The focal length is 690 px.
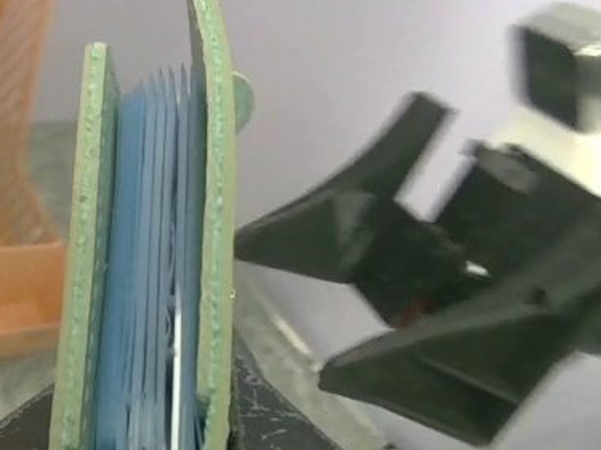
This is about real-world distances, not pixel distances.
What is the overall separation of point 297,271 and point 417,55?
578 millimetres

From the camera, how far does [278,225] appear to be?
30.5cm

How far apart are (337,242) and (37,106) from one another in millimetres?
733

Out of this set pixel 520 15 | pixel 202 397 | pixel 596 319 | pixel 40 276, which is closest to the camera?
pixel 202 397

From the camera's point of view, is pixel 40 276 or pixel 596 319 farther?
pixel 40 276

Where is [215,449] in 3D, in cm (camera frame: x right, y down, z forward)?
(-1.0, 2.6, 7.7)

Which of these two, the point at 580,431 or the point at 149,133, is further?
the point at 580,431

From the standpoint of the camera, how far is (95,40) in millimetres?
914

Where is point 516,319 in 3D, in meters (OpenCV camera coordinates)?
(0.074, 0.033, 0.250)

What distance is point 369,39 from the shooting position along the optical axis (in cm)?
87.3

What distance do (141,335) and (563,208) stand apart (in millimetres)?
242

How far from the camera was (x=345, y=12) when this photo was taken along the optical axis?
2.906 ft

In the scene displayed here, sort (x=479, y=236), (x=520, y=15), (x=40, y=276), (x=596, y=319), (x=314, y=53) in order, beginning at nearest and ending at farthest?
(x=596, y=319) < (x=479, y=236) < (x=40, y=276) < (x=520, y=15) < (x=314, y=53)

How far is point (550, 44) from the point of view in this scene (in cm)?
27.9

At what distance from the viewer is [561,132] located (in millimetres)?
301

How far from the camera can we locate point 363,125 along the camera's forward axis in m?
0.894

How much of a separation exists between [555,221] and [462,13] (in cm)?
58.1

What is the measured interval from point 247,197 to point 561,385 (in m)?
0.472

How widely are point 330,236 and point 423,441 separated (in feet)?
2.115

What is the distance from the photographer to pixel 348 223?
327 mm

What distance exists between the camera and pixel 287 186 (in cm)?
96.8

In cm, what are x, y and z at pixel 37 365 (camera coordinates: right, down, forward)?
(-25.9, 13.9, 65.1)
